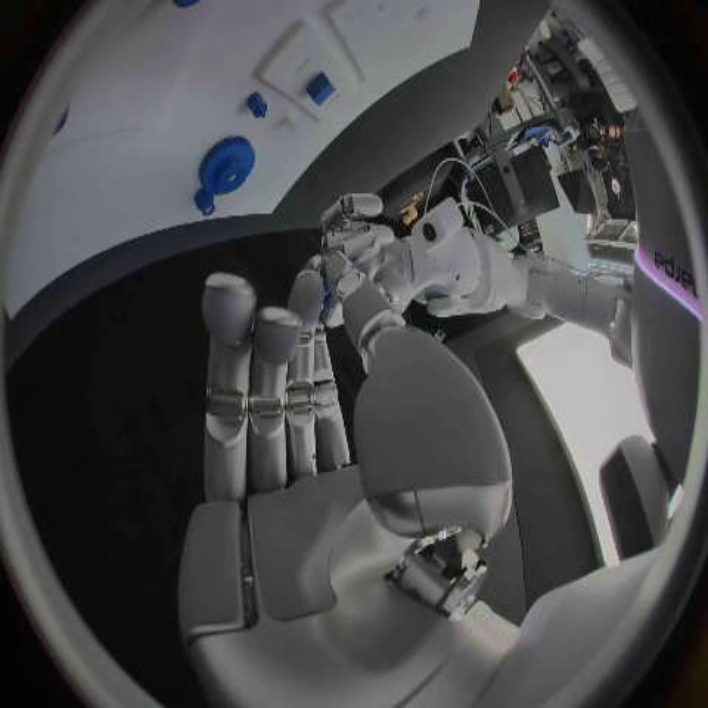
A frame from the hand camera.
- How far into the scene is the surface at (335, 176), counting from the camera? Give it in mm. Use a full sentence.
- The surface at (335, 176) has a depth from the camera of 346 mm.
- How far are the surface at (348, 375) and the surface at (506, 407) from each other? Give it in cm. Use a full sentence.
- As the crow flies, the surface at (348, 375) to the surface at (506, 407) is 178.7 cm.
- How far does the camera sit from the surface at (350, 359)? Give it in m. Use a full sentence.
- The surface at (350, 359) appears at a camera distance of 1.204 m.
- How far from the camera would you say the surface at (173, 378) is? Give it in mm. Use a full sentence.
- Along the camera's viewing axis, the surface at (173, 378) is 408 mm out.
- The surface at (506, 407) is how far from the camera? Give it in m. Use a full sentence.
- From the lens, the surface at (506, 407) is about 1.678 m away.
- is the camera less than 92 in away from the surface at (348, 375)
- Yep
